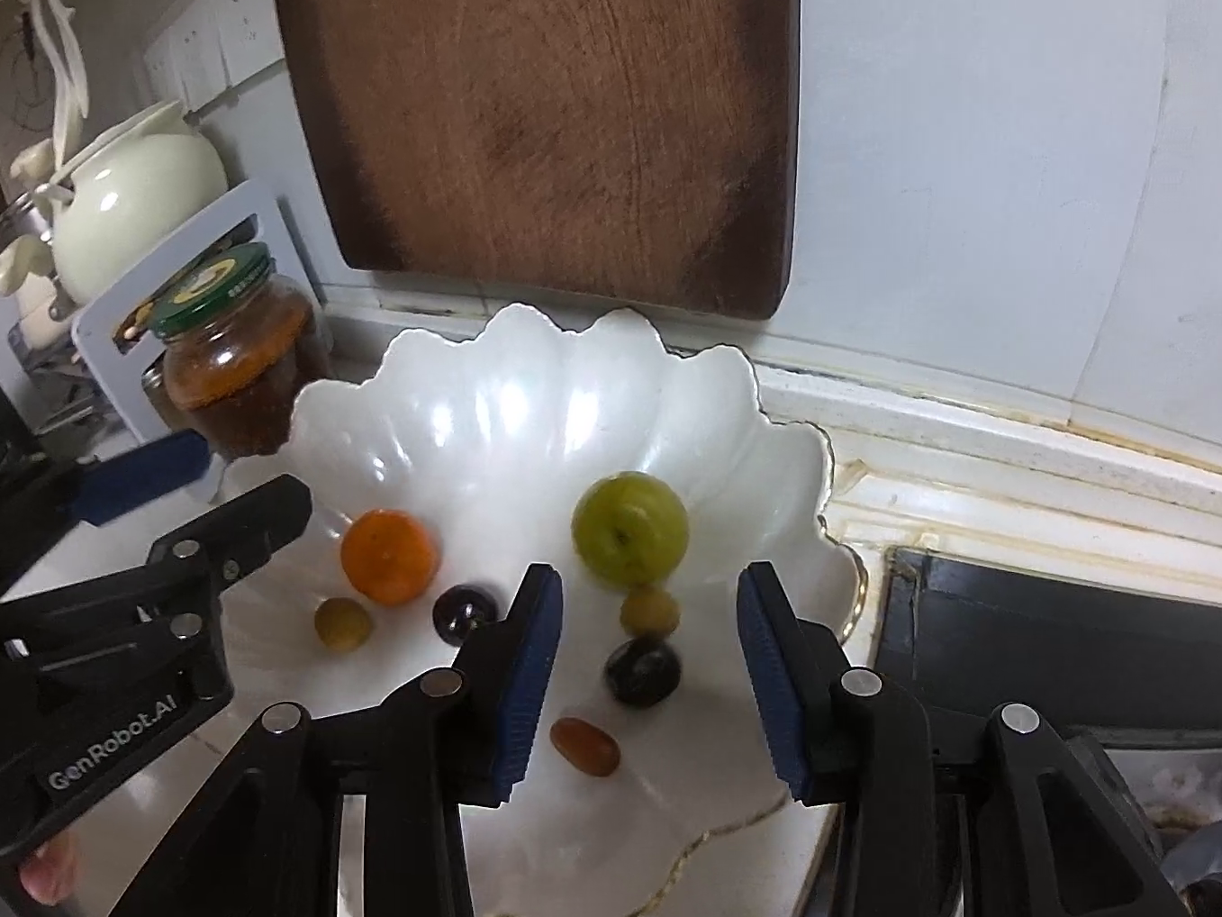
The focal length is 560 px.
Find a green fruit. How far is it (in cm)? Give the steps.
Location: (629, 525)
Edge pixels: (572, 529), (688, 529)
Size in the image = 688 - 572 = 116 px
True size ≈ 4.6 cm
Distance from the camera = focal length × true size / size in the image = 560 × 4.6 / 116 = 22.2 cm
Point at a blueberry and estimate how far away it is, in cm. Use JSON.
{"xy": [643, 672], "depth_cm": 18.6}
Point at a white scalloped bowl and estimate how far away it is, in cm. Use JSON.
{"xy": [488, 436], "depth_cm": 28.9}
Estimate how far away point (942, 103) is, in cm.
15.9
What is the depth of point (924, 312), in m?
0.224
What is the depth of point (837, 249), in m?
0.222
